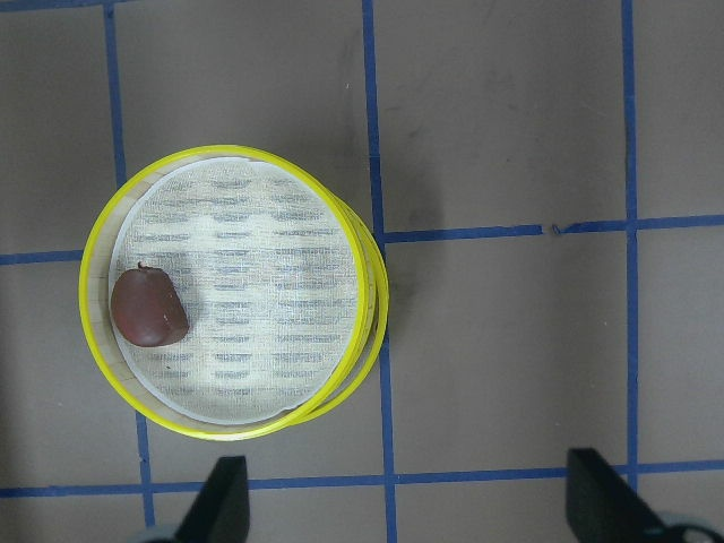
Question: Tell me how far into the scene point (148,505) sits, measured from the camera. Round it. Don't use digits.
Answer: Fifty-three centimetres

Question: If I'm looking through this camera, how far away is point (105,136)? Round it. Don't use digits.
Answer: Fifty centimetres

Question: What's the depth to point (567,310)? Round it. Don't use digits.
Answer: Fifty centimetres

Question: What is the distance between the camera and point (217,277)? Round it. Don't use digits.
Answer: Forty-two centimetres

